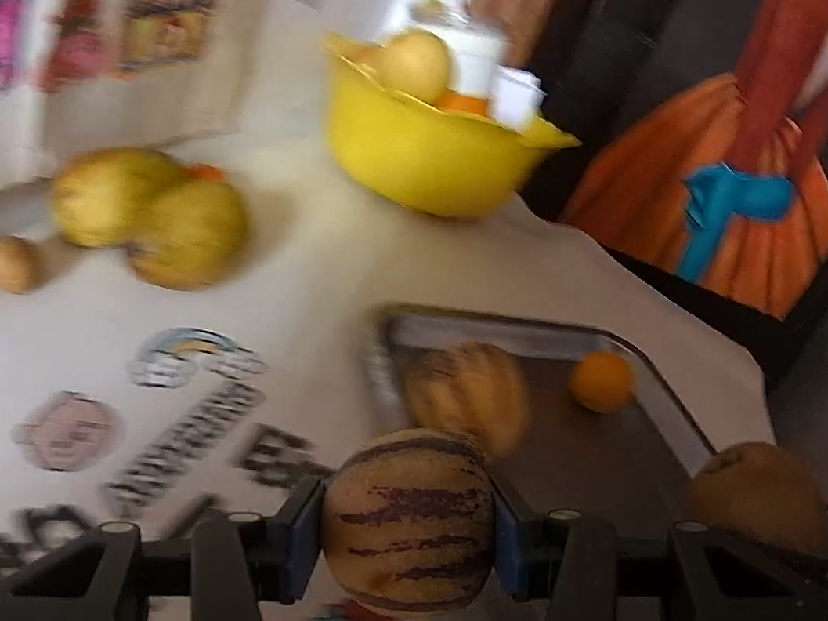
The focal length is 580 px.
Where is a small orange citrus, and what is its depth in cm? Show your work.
Location: (602, 382)
Edge pixels: (602, 350), (602, 414)
Size in pixels = 414 - 350 = 64 px
Real size: about 3.6 cm
Depth = focal length * real size / size in pixels = 580 * 3.6 / 64 = 32.6 cm
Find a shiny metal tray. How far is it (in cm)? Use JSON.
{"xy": [657, 380], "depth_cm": 34.5}
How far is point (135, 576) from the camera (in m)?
0.08
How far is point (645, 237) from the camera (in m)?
0.86
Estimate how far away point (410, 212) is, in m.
0.45
